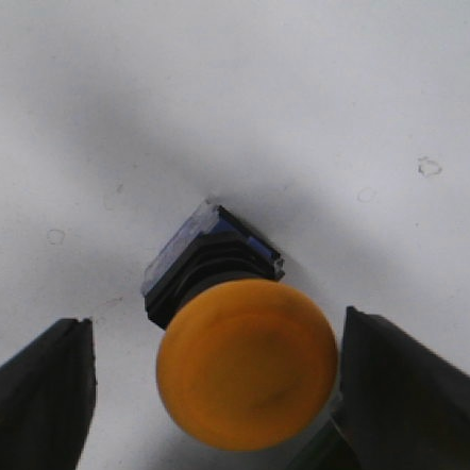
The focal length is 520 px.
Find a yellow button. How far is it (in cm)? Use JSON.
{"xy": [246, 369], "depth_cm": 10.8}
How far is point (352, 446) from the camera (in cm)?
11.7
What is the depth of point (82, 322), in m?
0.110
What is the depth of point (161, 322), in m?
0.149
